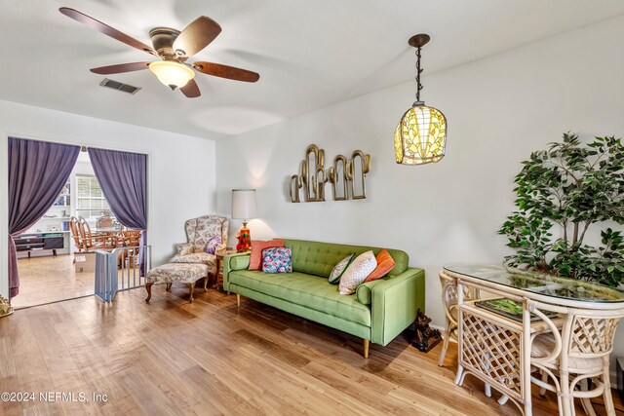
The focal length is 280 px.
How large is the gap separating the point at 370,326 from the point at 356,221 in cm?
137

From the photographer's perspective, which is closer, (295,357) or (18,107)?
(295,357)

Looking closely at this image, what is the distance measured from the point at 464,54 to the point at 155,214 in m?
4.79

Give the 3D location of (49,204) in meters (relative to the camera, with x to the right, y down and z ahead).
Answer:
(-3.83, -0.06, 4.03)

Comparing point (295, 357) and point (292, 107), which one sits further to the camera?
point (292, 107)

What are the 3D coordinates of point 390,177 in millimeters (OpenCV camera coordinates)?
(877, -338, 3088)

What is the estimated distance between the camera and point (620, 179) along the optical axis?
194cm

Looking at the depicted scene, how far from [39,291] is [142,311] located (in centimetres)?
214

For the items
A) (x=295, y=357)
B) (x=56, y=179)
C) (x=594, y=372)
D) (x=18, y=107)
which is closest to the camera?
(x=594, y=372)

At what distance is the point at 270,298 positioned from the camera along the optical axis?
118 inches

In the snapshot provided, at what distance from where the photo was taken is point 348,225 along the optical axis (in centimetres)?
345

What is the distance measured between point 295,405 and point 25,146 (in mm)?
4879

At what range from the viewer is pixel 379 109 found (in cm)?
316

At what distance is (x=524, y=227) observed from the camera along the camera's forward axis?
2.24 metres

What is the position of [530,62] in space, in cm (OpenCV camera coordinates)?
(182, -121, 230)

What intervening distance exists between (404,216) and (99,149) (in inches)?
183

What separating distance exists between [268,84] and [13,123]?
3283 mm

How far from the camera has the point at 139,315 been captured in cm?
328

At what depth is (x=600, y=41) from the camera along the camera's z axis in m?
2.04

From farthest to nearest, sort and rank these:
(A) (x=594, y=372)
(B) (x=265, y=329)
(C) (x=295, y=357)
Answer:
(B) (x=265, y=329) > (C) (x=295, y=357) > (A) (x=594, y=372)

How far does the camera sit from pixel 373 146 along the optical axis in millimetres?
3207

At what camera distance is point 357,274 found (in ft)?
8.54

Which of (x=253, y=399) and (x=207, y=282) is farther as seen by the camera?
(x=207, y=282)
